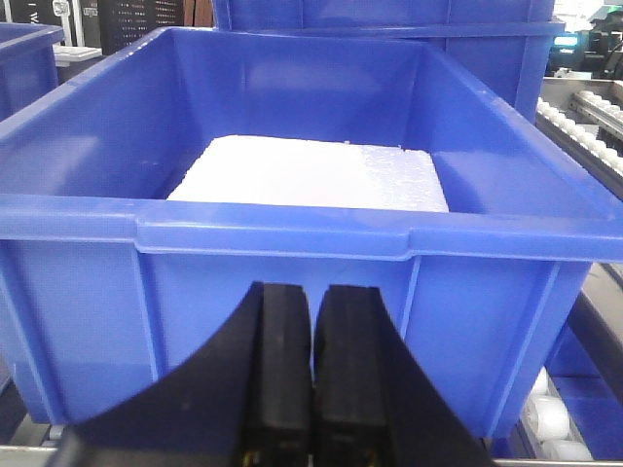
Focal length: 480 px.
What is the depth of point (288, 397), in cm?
7.9
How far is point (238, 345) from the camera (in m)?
0.087
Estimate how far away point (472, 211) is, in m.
0.395
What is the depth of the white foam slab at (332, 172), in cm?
49.9
